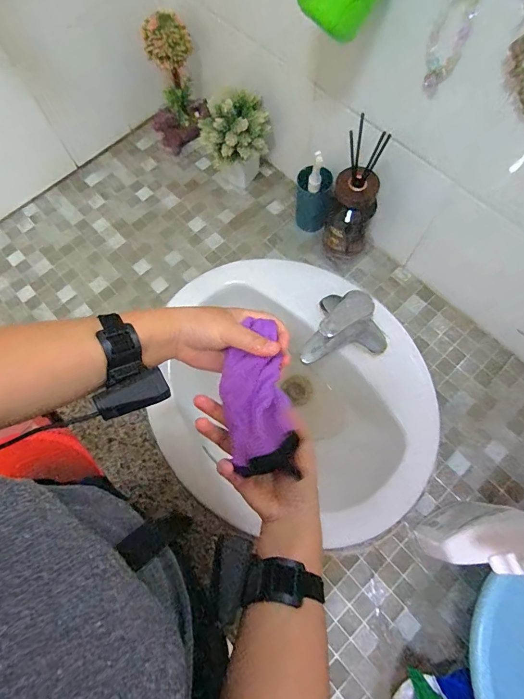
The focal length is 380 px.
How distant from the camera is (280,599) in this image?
1.107 ft

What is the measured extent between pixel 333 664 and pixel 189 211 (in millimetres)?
747

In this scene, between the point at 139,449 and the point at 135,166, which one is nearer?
the point at 139,449

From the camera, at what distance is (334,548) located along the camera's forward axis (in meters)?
0.523

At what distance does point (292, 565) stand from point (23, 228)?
29.59 inches

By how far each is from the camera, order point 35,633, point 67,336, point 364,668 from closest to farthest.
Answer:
point 35,633 < point 67,336 < point 364,668

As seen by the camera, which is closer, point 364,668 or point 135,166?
point 364,668

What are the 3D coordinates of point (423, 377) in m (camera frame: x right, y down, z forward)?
(0.258, 0.044, 0.607)

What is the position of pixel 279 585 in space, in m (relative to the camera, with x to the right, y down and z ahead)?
(0.015, 0.214, 0.344)

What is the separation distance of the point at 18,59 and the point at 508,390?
91.2cm

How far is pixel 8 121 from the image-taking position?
25.32 inches

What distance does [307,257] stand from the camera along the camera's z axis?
0.688 meters

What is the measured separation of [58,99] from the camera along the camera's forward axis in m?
0.663

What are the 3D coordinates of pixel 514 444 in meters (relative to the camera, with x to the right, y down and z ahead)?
(0.371, 0.141, 0.560)

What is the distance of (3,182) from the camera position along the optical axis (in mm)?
700

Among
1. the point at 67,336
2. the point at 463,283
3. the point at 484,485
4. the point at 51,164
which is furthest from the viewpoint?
the point at 51,164

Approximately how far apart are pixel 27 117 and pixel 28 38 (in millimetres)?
120

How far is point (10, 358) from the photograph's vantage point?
33.3cm

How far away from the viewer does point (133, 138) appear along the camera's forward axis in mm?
794

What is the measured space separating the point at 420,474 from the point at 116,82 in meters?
0.845

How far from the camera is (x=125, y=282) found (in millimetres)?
684

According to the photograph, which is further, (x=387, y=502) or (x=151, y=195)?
(x=151, y=195)

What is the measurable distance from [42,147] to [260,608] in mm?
816
